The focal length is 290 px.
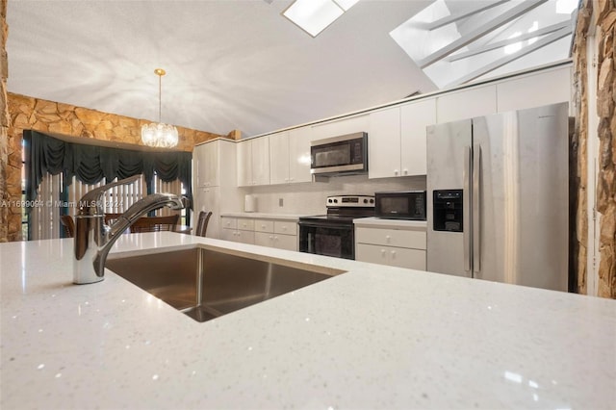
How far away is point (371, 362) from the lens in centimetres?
37

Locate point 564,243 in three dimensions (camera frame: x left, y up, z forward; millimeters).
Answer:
(-1635, -249, 1820)

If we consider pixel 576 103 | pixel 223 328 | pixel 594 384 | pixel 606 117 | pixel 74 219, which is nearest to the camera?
pixel 594 384

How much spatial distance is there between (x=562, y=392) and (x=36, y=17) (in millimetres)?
3740

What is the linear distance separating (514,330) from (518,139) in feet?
6.44

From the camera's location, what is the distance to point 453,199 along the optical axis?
221 cm

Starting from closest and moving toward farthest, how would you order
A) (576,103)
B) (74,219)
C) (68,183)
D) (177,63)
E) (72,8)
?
1. (74,219)
2. (576,103)
3. (72,8)
4. (177,63)
5. (68,183)

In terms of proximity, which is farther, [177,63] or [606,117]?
[177,63]

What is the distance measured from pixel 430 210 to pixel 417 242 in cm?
30

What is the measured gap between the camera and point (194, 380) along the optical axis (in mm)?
331

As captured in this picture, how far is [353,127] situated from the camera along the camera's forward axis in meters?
3.32

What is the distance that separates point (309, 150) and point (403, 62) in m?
1.47

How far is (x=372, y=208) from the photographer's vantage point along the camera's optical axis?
10.5ft

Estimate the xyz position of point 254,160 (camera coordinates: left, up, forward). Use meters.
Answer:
(0.84, 0.71, 4.51)

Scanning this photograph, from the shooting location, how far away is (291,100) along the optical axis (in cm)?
416

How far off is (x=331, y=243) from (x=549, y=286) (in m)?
1.78

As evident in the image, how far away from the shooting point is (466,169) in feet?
6.93

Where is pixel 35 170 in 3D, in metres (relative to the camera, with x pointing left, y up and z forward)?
(3.93, 0.49, 4.11)

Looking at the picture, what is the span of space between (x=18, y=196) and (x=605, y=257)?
5816mm

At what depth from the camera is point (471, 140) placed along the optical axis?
83.7 inches

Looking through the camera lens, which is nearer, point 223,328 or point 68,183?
point 223,328

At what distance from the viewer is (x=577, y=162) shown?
1816mm
